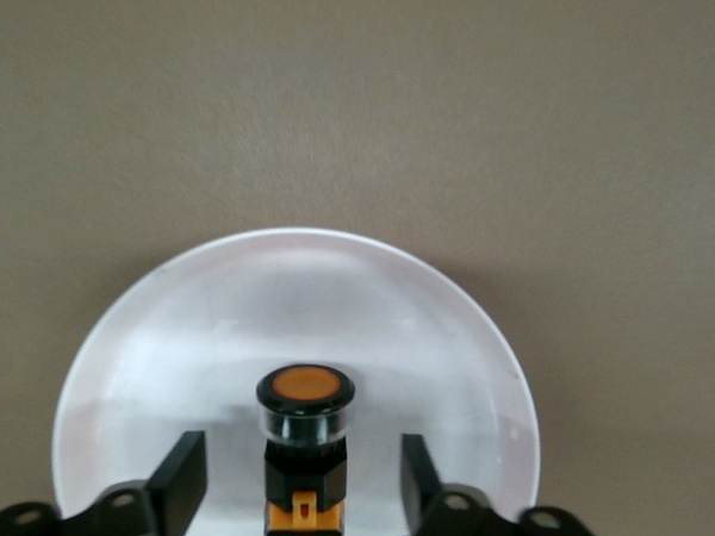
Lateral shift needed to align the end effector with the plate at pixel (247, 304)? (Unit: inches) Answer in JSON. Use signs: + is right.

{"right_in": -0.9}

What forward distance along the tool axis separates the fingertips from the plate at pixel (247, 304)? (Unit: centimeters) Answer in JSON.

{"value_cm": 2.2}

